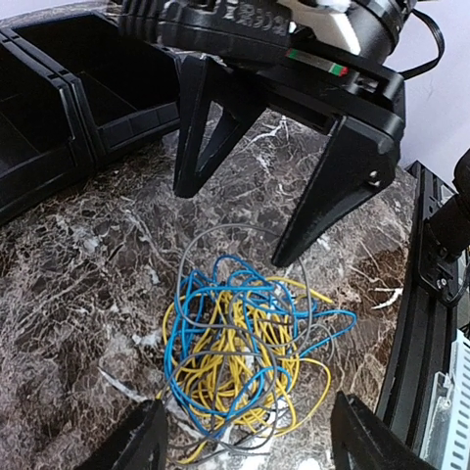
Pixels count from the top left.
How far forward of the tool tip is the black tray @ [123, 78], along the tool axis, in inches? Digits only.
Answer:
11.5
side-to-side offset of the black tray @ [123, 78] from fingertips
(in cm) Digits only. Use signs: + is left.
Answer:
13.0
